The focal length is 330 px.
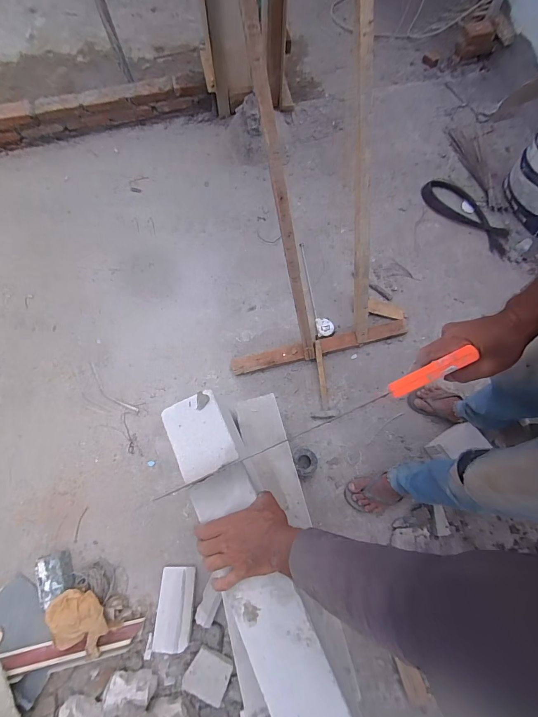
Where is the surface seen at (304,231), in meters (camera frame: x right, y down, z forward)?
(0.150, -0.540, 1.403)

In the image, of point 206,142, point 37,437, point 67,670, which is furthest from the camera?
point 206,142

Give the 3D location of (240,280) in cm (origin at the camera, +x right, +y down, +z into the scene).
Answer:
(-11.8, -32.1, 135.8)

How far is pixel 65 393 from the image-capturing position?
1.17m

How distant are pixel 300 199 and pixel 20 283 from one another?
3.981 feet

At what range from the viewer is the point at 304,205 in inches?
56.79

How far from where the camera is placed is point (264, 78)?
0.76m

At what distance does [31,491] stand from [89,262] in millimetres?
879

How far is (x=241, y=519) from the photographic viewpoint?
0.49 meters

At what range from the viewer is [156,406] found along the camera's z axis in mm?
1187

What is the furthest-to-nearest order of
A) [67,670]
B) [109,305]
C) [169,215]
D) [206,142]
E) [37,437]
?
[206,142] → [169,215] → [109,305] → [37,437] → [67,670]

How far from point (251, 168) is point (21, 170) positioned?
1087 mm

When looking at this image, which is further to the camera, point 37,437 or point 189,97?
point 189,97

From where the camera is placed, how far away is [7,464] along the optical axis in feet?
3.62

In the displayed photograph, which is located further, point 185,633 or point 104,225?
point 104,225

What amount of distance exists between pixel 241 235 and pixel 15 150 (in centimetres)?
121.6

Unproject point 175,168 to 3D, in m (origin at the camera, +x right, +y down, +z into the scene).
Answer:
(-0.433, -0.882, 1.532)

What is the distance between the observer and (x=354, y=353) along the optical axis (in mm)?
1265

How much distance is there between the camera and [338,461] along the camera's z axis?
1.13 m

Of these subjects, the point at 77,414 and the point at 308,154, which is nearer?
the point at 77,414

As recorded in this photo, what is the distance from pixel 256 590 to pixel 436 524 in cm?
81.2

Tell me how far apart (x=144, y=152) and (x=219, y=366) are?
1137 mm

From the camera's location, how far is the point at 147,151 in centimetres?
156.9
